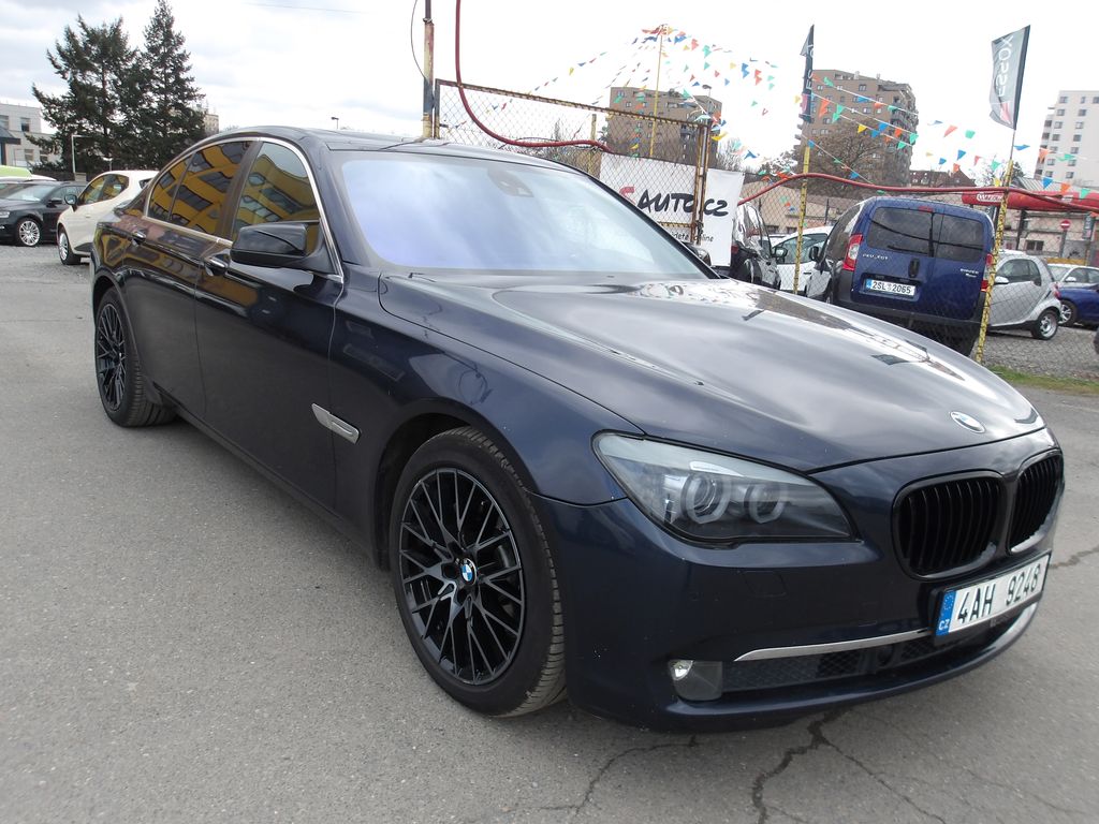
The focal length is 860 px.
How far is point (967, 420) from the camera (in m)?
1.987
